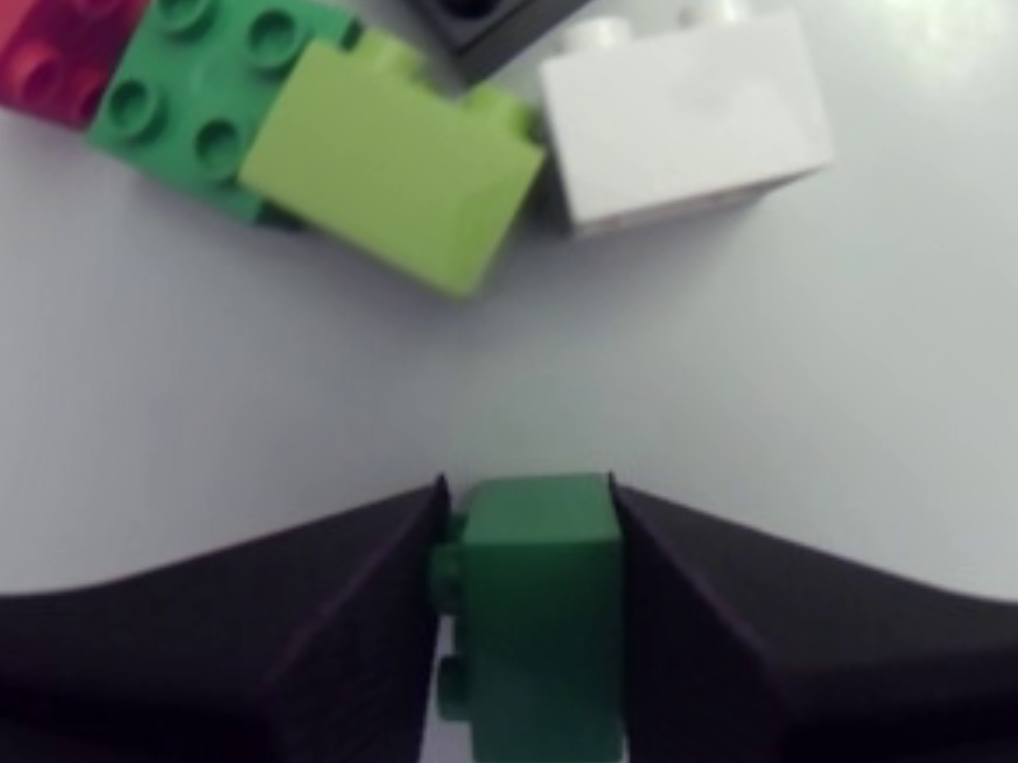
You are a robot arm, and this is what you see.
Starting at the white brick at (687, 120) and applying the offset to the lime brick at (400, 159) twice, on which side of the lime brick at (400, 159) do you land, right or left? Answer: Left.
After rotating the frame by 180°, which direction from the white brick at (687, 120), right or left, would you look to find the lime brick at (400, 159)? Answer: Right.
